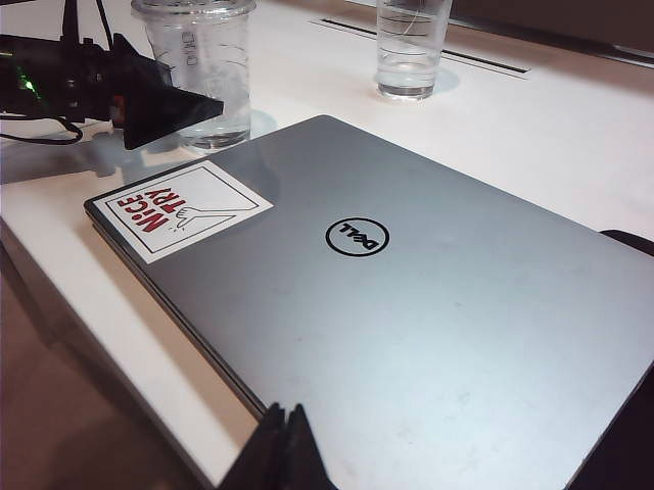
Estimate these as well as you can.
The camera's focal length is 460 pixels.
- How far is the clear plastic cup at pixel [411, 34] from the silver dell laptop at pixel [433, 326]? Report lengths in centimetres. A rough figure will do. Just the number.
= 36
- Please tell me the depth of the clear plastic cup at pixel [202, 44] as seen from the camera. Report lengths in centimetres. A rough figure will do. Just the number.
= 36
